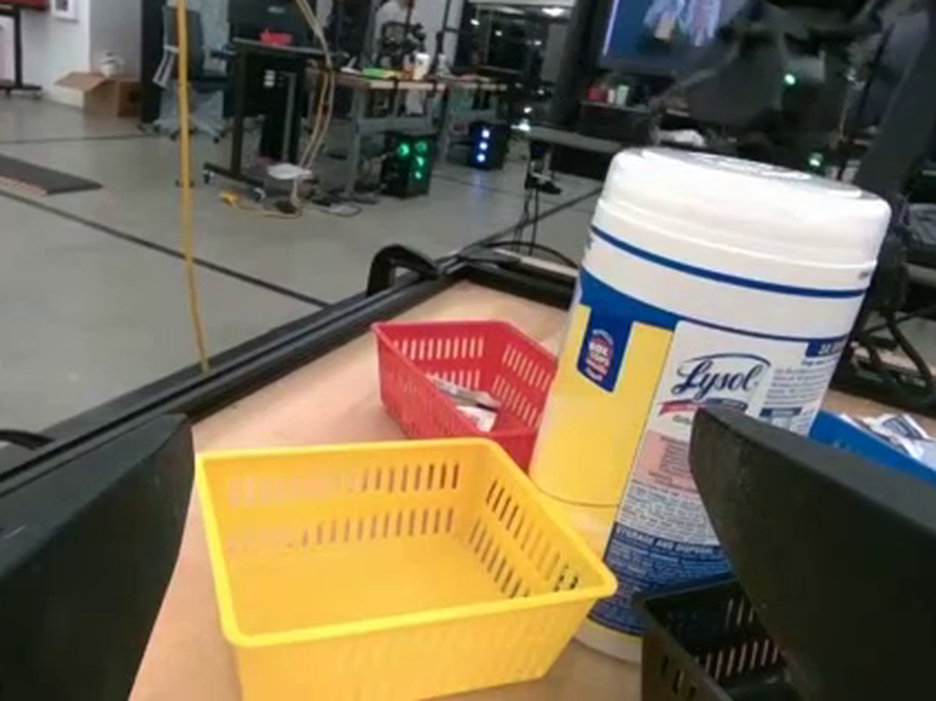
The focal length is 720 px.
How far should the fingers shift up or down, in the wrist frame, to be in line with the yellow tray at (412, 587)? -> Roughly 18.2 cm down.
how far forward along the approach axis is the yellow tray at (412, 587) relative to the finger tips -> Close to 17.6 cm.
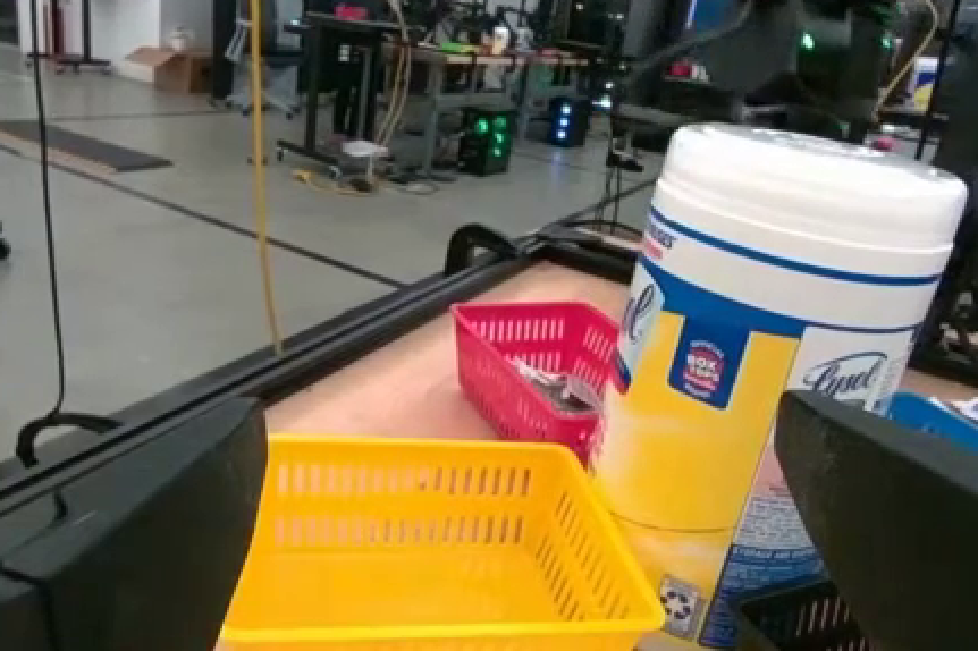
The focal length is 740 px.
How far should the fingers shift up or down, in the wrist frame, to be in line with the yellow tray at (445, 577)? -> Roughly 18.0 cm down.
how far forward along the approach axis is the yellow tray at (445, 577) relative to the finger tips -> Close to 17.2 cm.
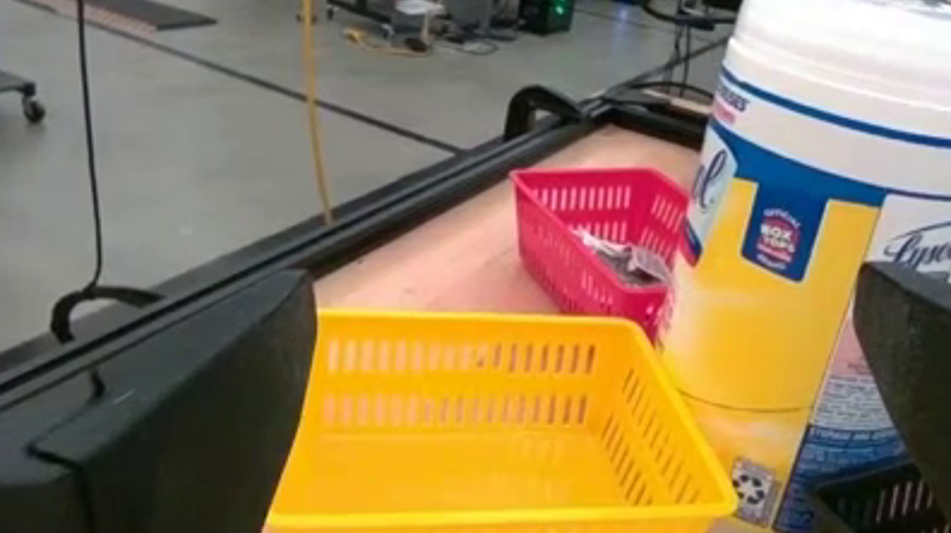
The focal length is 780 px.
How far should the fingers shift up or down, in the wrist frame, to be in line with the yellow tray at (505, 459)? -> Roughly 17.6 cm down.
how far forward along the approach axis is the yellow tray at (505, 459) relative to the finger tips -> Close to 16.7 cm.
